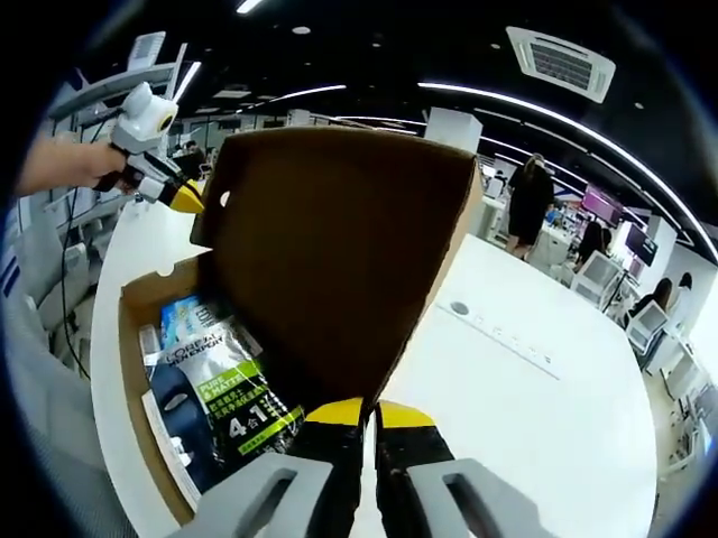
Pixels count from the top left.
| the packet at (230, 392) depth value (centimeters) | 15.3 |
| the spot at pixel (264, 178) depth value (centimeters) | 19.4 |
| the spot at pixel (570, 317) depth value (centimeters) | 50.5 |
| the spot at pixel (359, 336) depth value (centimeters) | 14.4 |
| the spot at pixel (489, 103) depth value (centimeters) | 317.9 |
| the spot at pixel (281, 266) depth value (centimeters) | 18.4 |
